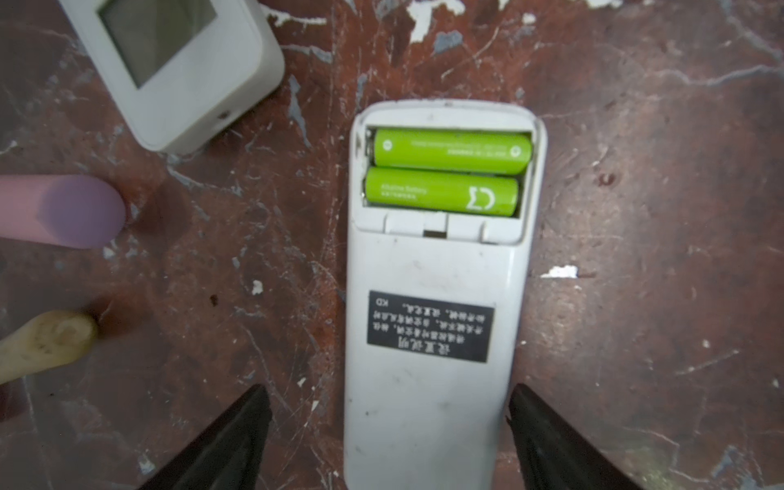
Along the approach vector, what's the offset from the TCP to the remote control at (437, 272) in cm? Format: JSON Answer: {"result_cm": 0.6}
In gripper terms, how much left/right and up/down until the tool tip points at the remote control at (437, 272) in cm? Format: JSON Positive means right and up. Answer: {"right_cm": 1.4, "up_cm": 4.5}
